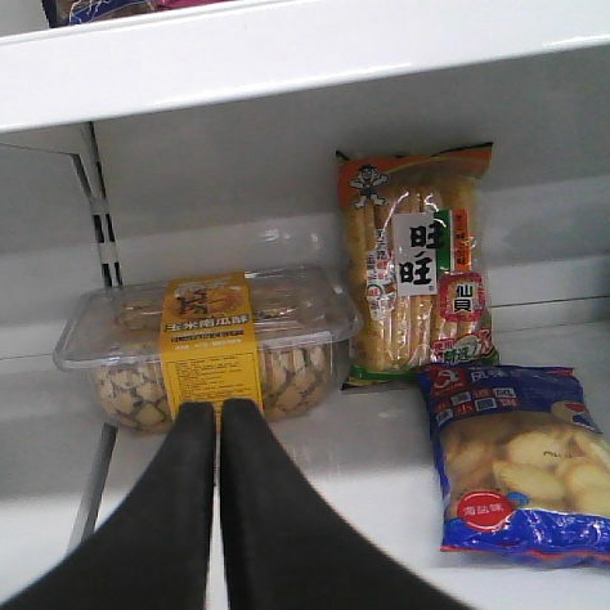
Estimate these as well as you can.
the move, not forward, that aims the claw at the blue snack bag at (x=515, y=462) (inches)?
I'd say 7.6 inches to the right and 6.9 inches down.
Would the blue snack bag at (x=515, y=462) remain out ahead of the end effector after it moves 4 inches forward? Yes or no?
yes
